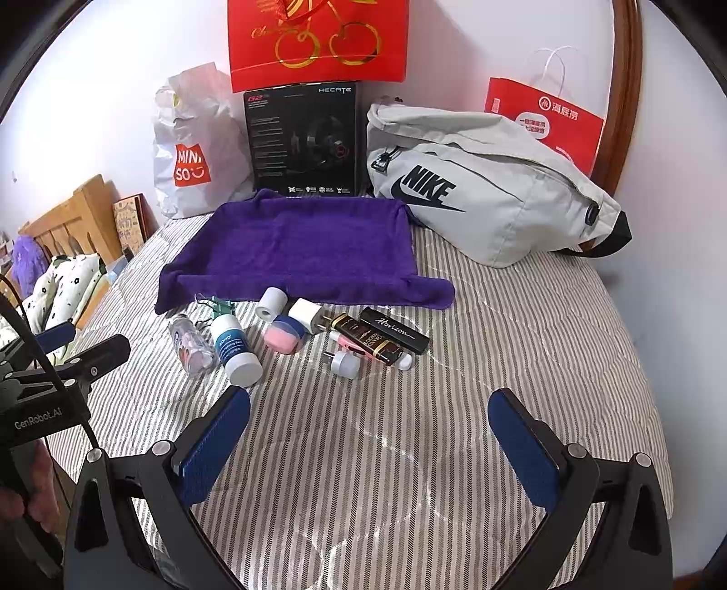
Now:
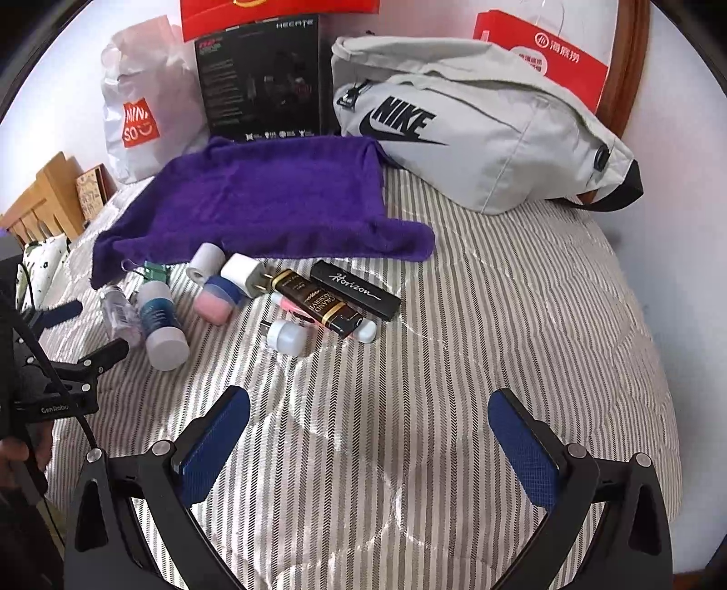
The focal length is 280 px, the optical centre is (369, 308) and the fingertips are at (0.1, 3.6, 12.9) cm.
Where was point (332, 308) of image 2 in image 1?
[380, 344]
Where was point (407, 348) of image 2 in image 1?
[434, 374]
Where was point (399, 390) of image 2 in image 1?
[429, 404]
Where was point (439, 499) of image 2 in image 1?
[458, 485]
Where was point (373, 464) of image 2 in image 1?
[410, 458]
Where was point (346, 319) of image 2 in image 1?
[391, 352]
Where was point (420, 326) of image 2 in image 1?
[443, 359]
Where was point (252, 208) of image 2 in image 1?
[302, 259]
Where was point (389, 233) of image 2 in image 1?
[420, 288]
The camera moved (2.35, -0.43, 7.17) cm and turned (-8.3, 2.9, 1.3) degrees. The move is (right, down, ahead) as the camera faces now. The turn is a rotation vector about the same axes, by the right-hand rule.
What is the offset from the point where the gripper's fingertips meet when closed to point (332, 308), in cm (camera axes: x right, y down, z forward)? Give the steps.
Match in image 1: (380, 344)
Lens distortion: small
With the camera's turn undone = (380, 344) rotated by (8.3, -2.9, -1.3) degrees = (366, 303)
Disparity in x = 366 − 332 = 34 px
Pixels from centre = 366 − 369 = -3 px
Depth = (focal length × move right − pixels from centre × move ahead) ÷ disparity = (280 × 2.35 − (-3) × 7.17) ÷ 34 = (658 − (-21.51)) ÷ 34 = 679.51 ÷ 34 = 20.0 cm
Right of the camera = (x − centre x) × depth ÷ focal length = (332 − 369) × 20.0 ÷ 280 = -2.6 cm
Down from the camera = (y − centre y) × depth ÷ focal length = (308 − 308) × 20.0 ÷ 280 = 0.0 cm
Offset = (right, down, depth) − fingertips = (-2.6, 0.0, 20.0) − (0.1, 3.6, 12.9) = (-2.7, -3.6, 7.1) cm
Between the fingers? no
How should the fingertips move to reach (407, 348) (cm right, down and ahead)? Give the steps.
Match in image 1: (434, 374)
Lens distortion: too large to triangulate
Depth by eye ≈ 20.4 cm
Right of the camera = (x − centre x) × depth ÷ focal length = (407 − 369) × 20.4 ÷ 280 = 2.8 cm
Down from the camera = (y − centre y) × depth ÷ focal length = (348 − 308) × 20.4 ÷ 280 = 2.9 cm
Offset = (right, down, depth) − fingertips = (2.8, 2.9, 20.4) − (0.1, 3.6, 12.9) = (2.7, -0.7, 7.5) cm
Between the fingers? no
